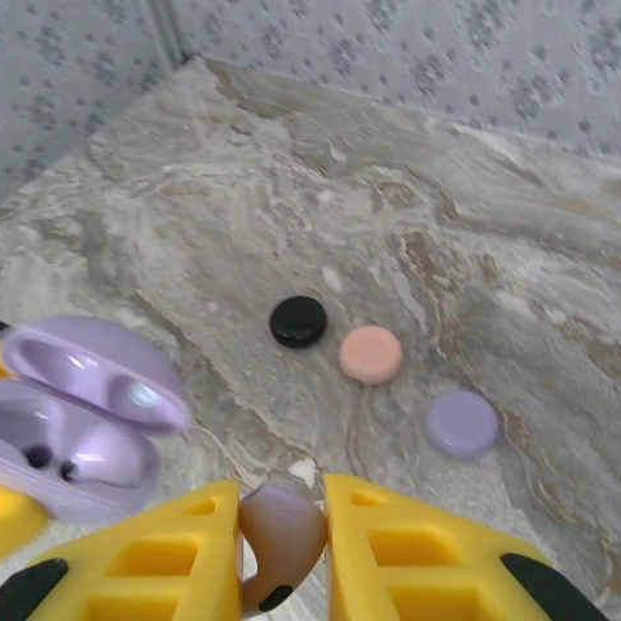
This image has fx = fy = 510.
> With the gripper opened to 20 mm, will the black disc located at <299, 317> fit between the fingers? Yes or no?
no
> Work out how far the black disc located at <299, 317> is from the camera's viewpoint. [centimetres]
approximately 42.4 cm
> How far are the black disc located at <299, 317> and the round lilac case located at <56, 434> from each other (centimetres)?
approximately 31.8 cm
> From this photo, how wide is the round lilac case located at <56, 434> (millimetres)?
approximately 40 mm
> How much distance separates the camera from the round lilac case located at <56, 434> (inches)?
approximately 4.5 in
